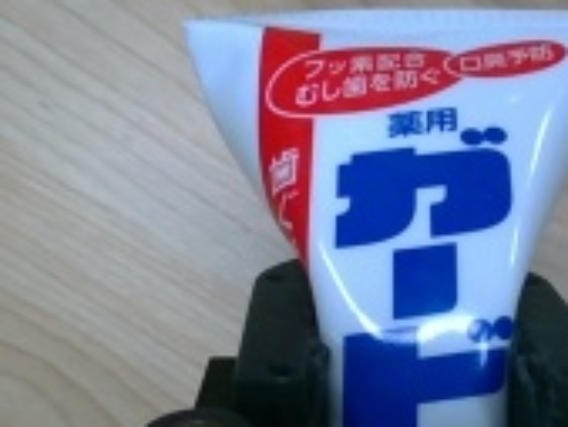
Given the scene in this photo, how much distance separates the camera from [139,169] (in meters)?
0.171

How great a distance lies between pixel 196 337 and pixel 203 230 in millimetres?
24

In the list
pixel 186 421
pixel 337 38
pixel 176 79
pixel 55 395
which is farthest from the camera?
pixel 176 79

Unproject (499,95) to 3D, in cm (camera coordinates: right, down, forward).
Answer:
(2.6, -1.4, 8.8)

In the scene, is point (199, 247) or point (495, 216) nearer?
point (495, 216)

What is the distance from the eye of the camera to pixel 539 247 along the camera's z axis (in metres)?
0.151

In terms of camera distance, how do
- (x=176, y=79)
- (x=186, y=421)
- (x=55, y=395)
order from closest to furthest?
(x=186, y=421) < (x=55, y=395) < (x=176, y=79)

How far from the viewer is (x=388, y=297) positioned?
0.083 m

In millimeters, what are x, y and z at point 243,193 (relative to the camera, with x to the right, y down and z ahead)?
(-9, -4, 165)

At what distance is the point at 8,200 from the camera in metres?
0.173

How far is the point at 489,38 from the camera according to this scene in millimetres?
90

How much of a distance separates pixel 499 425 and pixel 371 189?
0.102 ft

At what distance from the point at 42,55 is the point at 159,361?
8.2 centimetres

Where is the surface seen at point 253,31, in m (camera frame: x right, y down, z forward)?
(-0.004, -0.023, 0.095)

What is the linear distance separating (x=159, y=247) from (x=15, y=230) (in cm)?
3.4

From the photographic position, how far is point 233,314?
6.15 inches

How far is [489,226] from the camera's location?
8.4 centimetres

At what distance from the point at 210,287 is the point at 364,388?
8.1 cm

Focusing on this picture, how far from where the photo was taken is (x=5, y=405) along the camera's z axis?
15.7 centimetres

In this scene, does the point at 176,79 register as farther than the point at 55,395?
Yes

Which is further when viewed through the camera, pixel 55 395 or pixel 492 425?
pixel 55 395

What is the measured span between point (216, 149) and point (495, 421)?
4.12 inches

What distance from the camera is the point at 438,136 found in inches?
3.41
